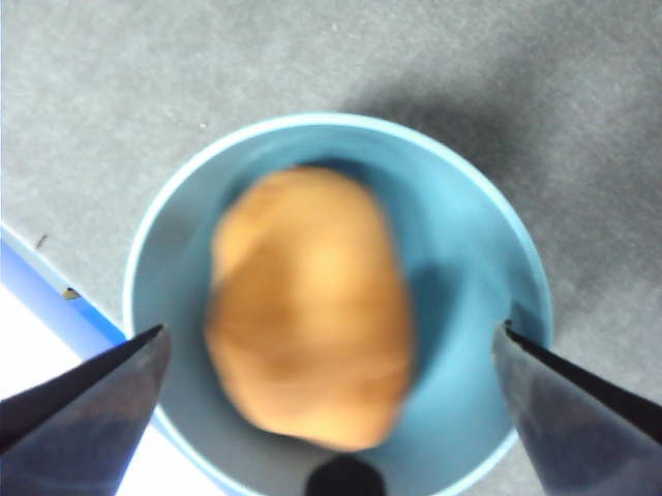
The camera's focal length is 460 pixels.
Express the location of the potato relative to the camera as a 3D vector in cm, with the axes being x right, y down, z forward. -0.9, 2.5, 13.1
